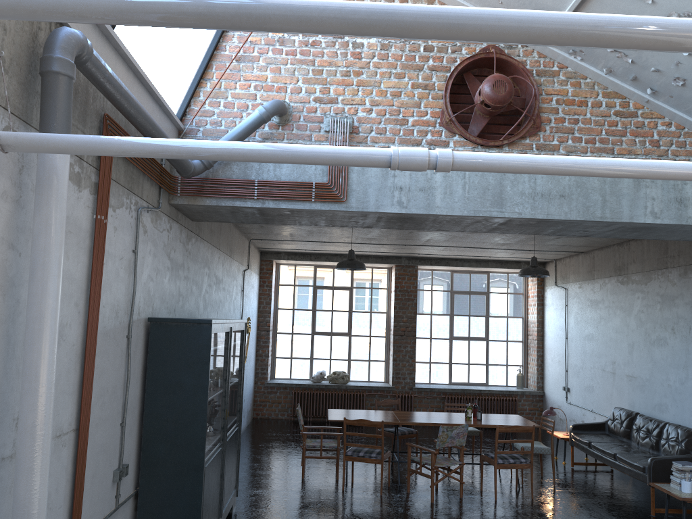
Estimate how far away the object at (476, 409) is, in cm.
926.4
